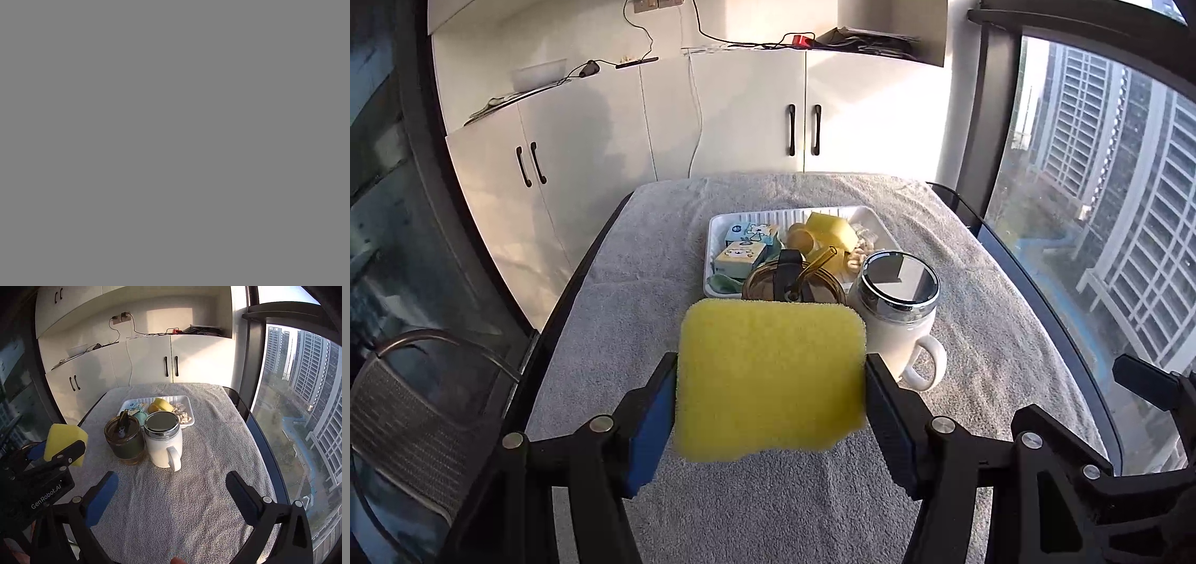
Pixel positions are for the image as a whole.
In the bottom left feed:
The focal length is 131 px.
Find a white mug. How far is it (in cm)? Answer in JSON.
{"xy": [164, 444], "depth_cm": 26.4}
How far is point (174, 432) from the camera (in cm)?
26.2
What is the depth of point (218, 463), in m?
0.322
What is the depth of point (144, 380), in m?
0.773
